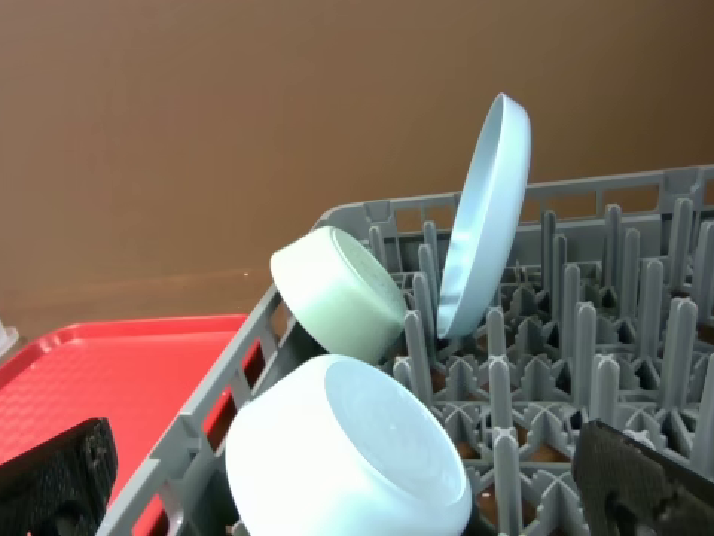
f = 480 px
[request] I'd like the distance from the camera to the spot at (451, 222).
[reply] The estimated depth of the spot at (451, 222) from the camera is 510 mm.
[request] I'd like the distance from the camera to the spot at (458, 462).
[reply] The distance from the camera to the spot at (458, 462) is 233 mm.
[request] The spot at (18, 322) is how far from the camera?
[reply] The distance from the camera to the spot at (18, 322) is 652 mm.
